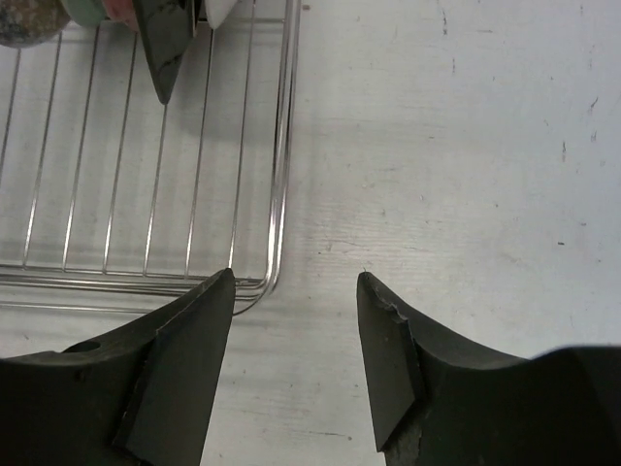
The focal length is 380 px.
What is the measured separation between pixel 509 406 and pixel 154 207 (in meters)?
0.286

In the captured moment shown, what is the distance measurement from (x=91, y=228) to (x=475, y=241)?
0.945 ft

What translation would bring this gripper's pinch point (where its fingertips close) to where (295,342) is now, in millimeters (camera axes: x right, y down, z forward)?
(-5, 57, 120)

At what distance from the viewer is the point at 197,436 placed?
10.4 centimetres

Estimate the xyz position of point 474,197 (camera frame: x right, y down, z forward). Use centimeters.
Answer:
(12.0, -3.0, 27.7)

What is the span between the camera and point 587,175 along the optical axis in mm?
274

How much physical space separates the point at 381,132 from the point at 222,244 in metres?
0.146

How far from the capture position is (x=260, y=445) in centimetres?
26.0

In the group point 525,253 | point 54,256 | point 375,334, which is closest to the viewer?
point 375,334

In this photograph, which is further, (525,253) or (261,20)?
(261,20)

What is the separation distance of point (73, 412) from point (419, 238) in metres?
0.250

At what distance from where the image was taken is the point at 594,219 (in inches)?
10.59

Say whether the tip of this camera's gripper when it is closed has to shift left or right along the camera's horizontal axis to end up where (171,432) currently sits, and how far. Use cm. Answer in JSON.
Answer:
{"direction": "left", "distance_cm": 2.5}

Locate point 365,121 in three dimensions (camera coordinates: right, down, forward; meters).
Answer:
(0.042, -0.089, 0.290)

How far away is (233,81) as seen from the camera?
30.0 cm

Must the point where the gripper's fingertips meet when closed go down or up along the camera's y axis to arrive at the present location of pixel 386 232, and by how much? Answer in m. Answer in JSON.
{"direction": "up", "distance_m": 0.021}

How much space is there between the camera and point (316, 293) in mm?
273

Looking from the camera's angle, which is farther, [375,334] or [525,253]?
[525,253]

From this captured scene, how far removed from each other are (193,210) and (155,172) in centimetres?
4.4

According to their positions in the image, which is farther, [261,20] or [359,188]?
[261,20]

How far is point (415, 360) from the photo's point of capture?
7.4cm

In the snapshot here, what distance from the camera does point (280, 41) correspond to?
303 mm

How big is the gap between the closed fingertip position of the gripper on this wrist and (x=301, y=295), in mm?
127

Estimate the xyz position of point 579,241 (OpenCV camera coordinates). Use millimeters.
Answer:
(191, 2, 267)

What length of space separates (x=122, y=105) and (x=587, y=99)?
36.0 cm

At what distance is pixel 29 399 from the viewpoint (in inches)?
1.79

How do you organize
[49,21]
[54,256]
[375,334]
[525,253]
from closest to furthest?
[375,334]
[49,21]
[525,253]
[54,256]
